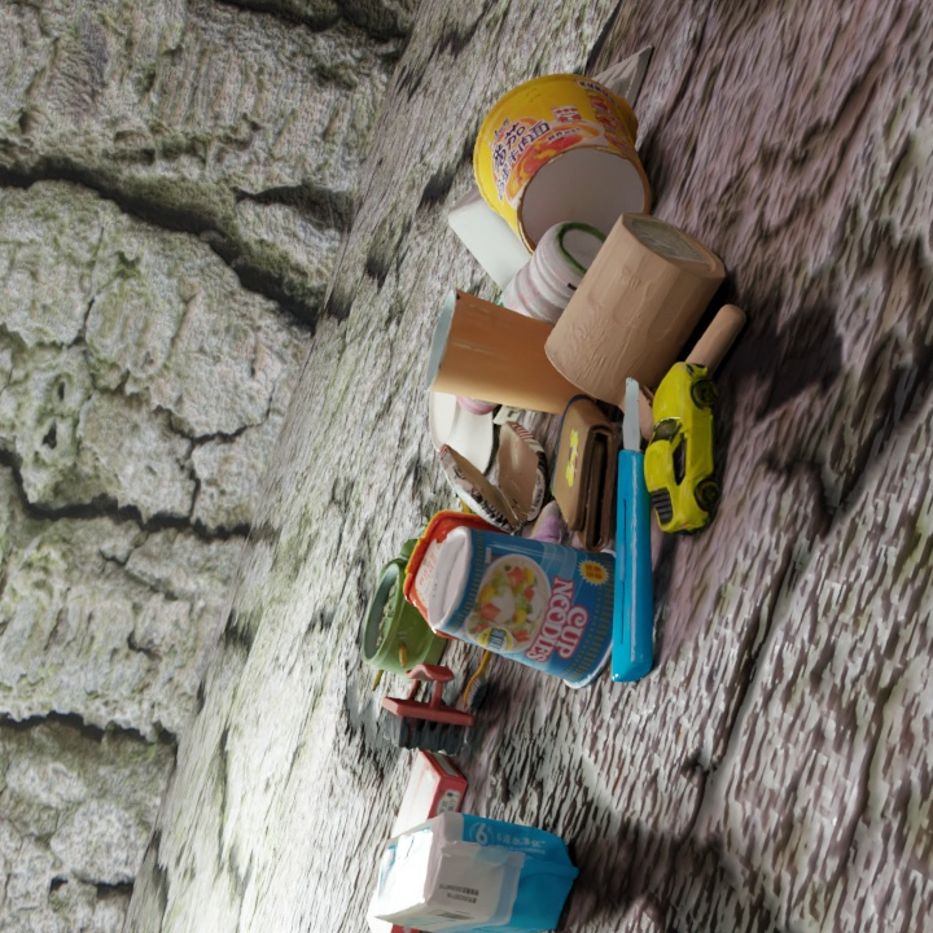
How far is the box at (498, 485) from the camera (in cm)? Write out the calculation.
Endpoints: (506, 421), (507, 533)
Actual span ≈ 9.3 cm
Apparent span = √((507 − 506)² + (533 − 421)²) = 112 px
Focal length ≈ 1190 px
Distance from the camera = focal length × actual span / apparent span = 1190 × 9.3 / 112 = 98.8 cm
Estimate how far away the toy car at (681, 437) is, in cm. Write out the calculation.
Endpoints: (677, 362), (683, 533)
Actual span ≈ 10.3 cm
Apparent span = √((683 − 677)² + (533 − 362)²) = 171 px
Distance from the camera = focal length × actual span / apparent span = 1190 × 10.3 / 171 = 71.7 cm
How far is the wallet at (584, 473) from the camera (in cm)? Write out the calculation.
Endpoints: (590, 398), (580, 548)
Actual span ≈ 10.2 cm
Apparent span = √((590 − 580)² + (548 − 398)²) = 150 px
Distance from the camera = focal length × actual span / apparent span = 1190 × 10.2 / 150 = 80.9 cm
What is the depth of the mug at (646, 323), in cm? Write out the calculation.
Endpoints: (684, 231), (585, 394)
Actual span ≈ 12.5 cm
Apparent span = √((684 − 585)² + (394 − 231)²) = 191 px
Distance from the camera = focal length × actual span / apparent span = 1190 × 12.5 / 191 = 77.9 cm
